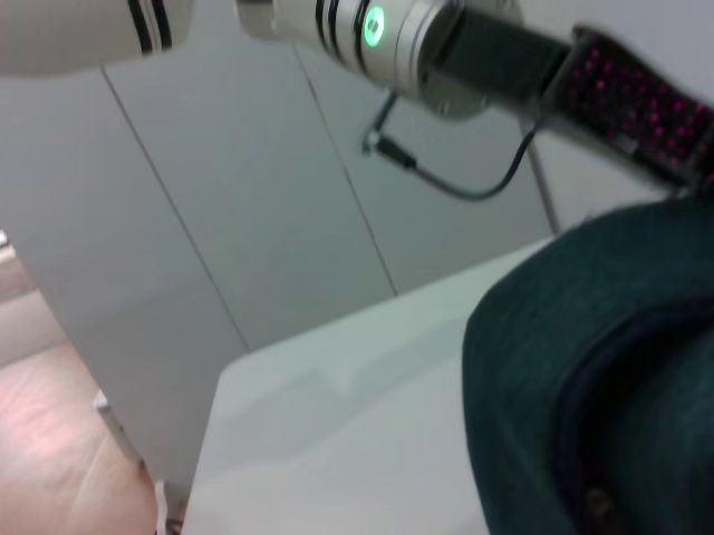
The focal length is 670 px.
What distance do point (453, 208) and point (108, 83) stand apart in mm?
657

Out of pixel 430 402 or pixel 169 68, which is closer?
pixel 430 402

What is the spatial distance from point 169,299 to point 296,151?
0.42m

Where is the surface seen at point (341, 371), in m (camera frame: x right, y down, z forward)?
(-0.019, 0.088, 0.580)

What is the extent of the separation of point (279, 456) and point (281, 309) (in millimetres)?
910

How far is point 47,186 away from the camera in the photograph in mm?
1260

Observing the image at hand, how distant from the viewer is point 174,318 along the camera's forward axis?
4.606ft

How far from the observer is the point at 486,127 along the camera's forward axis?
1.14m

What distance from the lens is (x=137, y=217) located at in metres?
1.30

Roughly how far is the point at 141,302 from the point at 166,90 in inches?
17.44

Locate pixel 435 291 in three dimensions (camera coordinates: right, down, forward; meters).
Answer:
(0.071, 0.022, 0.669)

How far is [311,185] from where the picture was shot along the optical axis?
125.6 centimetres

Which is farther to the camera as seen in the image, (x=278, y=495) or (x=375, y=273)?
(x=375, y=273)

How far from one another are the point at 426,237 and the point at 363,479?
0.90m

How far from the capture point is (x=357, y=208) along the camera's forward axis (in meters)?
1.28

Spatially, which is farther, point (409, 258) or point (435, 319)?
point (409, 258)

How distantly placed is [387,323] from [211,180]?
722 mm

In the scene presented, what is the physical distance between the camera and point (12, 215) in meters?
1.28

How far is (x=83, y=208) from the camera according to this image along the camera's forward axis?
128.5cm

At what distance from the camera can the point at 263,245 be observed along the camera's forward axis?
1317 mm

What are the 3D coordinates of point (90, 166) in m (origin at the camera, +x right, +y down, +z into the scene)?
(-0.500, -0.189, 1.246)
